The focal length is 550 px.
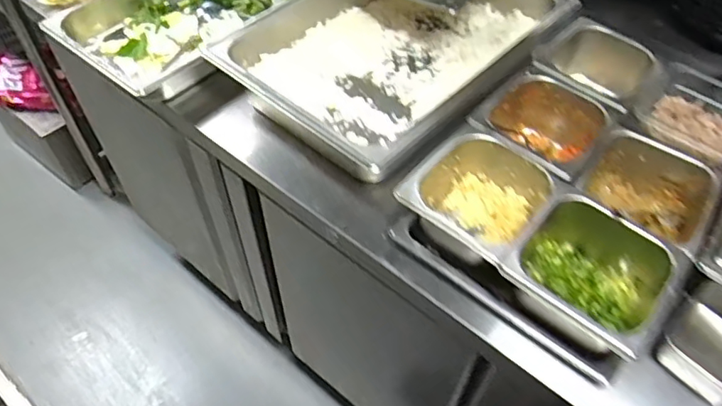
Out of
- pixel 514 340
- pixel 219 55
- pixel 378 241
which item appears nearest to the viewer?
pixel 514 340

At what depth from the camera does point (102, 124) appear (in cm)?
120.1

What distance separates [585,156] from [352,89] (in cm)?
39.7

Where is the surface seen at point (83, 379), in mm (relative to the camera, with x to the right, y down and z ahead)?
(-740, 472, 1508)

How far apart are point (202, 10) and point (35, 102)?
0.945 metres

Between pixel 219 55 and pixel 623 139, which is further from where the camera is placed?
pixel 219 55

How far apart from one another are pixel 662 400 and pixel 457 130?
0.422 m

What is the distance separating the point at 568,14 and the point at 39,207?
173.6cm

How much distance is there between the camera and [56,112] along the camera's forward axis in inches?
65.87

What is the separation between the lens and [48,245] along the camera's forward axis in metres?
1.795

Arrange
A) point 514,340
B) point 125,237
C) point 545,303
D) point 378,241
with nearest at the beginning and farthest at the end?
1. point 545,303
2. point 514,340
3. point 378,241
4. point 125,237

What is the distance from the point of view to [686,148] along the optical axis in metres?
0.743

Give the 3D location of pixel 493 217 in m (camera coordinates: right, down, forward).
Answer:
(0.187, 0.020, 0.757)

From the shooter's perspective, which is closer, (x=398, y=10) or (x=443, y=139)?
(x=443, y=139)

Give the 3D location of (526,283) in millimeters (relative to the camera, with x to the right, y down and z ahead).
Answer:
(184, 89, 593)

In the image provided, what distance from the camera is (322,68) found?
3.123 ft

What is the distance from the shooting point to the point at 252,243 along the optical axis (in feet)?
3.516

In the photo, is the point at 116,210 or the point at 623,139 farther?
the point at 116,210

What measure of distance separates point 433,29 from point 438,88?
0.191 m

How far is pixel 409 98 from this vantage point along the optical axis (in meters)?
0.925

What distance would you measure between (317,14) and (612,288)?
0.669m

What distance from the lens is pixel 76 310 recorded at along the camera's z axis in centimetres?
165.7

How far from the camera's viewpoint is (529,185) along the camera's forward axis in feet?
2.373
